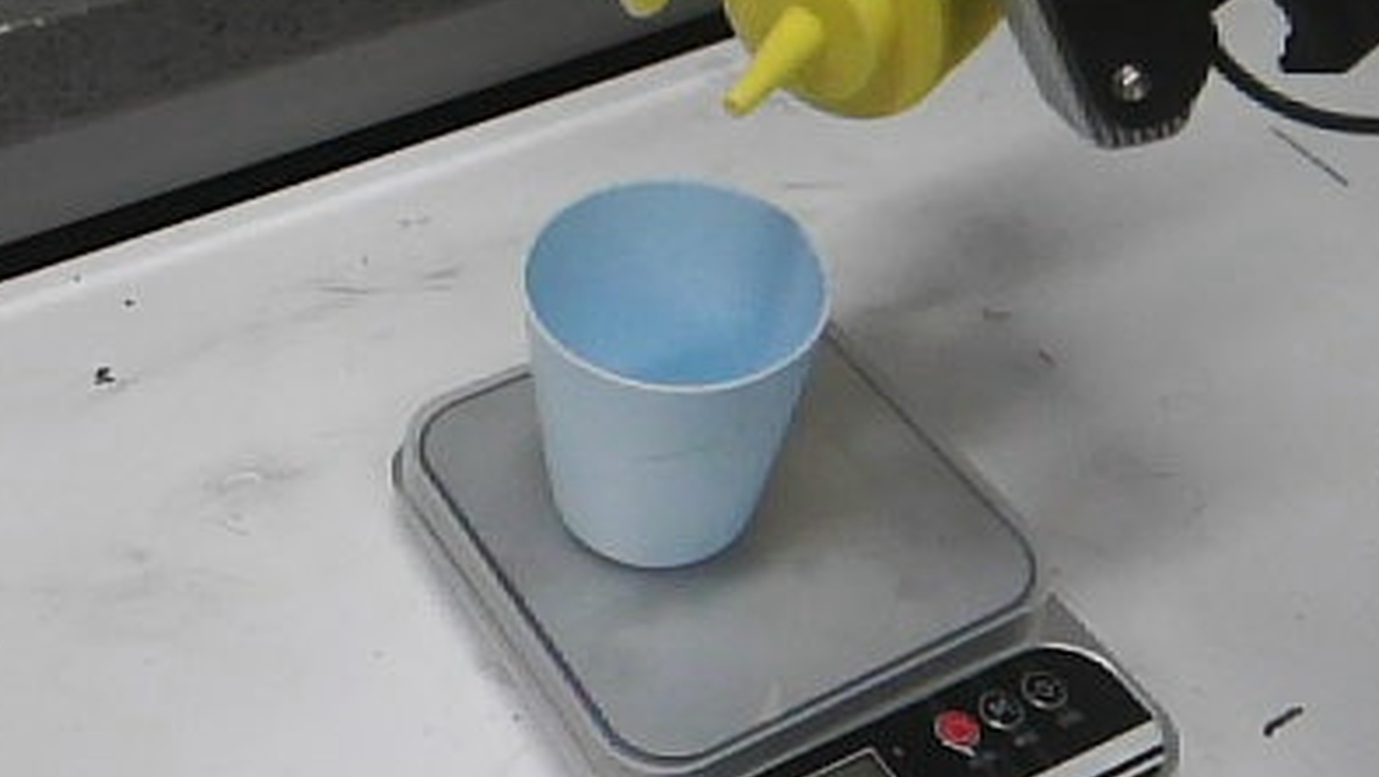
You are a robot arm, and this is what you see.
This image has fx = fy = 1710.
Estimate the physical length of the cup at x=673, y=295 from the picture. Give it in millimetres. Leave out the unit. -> 99
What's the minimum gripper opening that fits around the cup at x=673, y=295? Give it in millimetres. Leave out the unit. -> 65
